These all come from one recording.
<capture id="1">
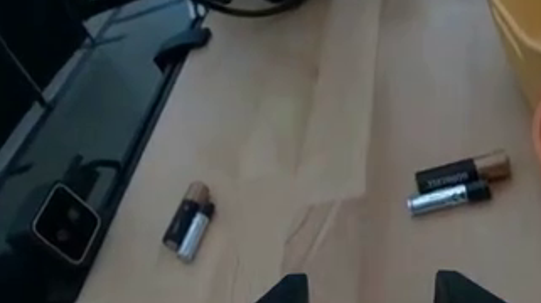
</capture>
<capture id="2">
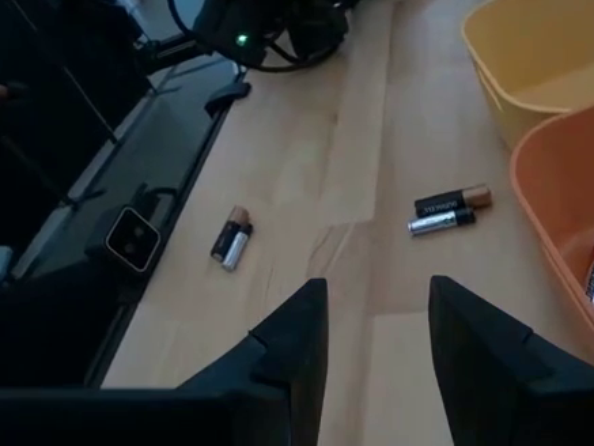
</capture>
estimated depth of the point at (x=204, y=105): 57.7 cm
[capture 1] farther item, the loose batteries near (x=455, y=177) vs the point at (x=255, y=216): the point at (x=255, y=216)
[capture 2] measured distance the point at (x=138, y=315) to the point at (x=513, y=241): 28.2 cm
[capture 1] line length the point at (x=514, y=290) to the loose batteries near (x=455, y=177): 6.9 cm
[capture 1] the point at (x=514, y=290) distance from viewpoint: 23.3 cm
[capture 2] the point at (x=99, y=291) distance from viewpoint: 40.0 cm
